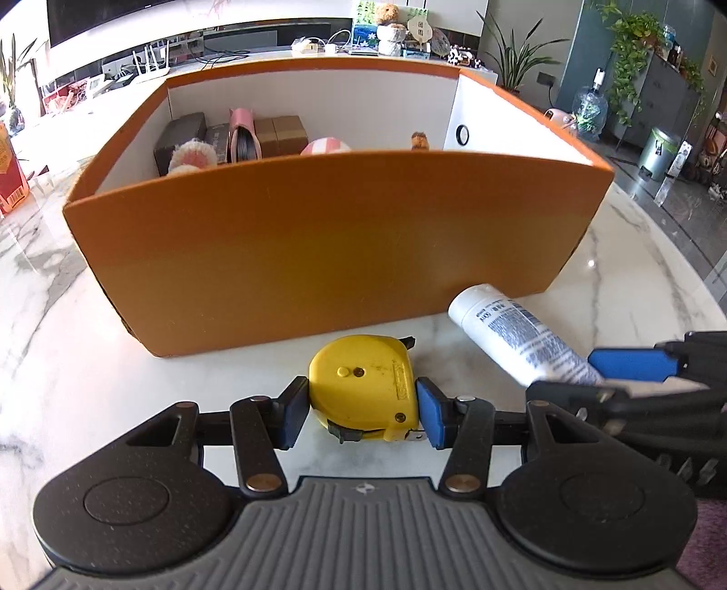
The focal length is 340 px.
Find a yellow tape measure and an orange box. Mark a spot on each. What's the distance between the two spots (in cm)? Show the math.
Yellow tape measure: at (364, 386), depth ≈ 14.4 cm
Orange box: at (318, 254), depth ≈ 15.4 cm
Gap across the image ≈ 6.2 cm
Depth gap = 15.4 − 14.4 = 1.0 cm
Straight-line distance = √(gap across the image² + depth gap²) = √(6.2² + 1.0²) = 6.3 cm
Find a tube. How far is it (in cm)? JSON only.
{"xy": [514, 336], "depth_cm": 17.2}
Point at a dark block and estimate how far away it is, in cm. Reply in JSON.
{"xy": [182, 136], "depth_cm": 21.4}
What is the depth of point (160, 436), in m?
0.078
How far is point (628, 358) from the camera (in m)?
0.141
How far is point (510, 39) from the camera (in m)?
1.426
